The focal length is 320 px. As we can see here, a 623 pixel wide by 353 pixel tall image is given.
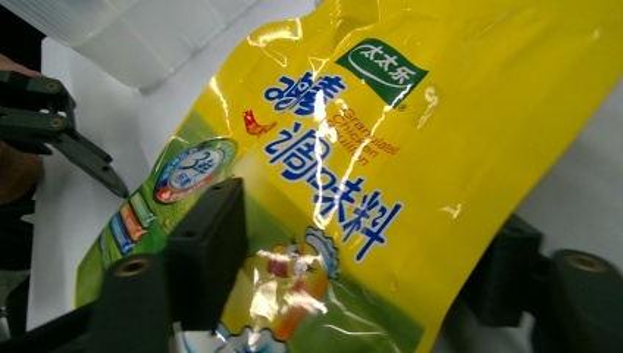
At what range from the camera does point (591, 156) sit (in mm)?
104

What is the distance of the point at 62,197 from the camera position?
211mm

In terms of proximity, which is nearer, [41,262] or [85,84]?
[41,262]

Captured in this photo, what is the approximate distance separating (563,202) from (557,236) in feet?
0.038

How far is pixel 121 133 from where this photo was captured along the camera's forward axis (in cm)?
22.1

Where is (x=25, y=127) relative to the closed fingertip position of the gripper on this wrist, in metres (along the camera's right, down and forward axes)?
(-0.152, -0.033, 0.047)

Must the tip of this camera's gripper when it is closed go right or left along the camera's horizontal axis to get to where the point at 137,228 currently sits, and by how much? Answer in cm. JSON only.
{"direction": "left", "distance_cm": 7.5}

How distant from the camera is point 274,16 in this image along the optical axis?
0.706 feet

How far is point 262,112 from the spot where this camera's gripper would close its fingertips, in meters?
0.053

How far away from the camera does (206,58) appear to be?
22.3 centimetres

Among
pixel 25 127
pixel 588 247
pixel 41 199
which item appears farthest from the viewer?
pixel 41 199

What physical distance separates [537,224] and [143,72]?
24.3 centimetres

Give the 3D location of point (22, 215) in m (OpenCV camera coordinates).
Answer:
(-0.198, 0.026, 0.218)

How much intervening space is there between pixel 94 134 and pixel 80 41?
0.068 m

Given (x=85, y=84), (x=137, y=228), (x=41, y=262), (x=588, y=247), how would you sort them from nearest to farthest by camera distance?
(x=588, y=247) < (x=137, y=228) < (x=41, y=262) < (x=85, y=84)

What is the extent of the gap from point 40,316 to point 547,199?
0.237m

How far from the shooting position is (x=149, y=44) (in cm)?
21.1

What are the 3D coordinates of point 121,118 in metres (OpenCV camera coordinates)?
(-0.137, -0.043, 0.231)

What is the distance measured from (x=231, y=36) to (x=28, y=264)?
197 millimetres

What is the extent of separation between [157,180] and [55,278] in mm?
103

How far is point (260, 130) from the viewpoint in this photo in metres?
0.122

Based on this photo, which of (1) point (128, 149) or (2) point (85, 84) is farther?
(2) point (85, 84)

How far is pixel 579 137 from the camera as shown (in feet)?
0.354

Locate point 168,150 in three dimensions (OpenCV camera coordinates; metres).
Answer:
(-0.069, -0.013, 0.154)

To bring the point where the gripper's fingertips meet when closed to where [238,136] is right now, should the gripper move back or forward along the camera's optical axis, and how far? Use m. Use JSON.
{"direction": "forward", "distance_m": 0.025}

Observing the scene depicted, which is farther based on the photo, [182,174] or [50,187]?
[50,187]

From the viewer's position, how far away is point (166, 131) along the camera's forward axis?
0.659ft
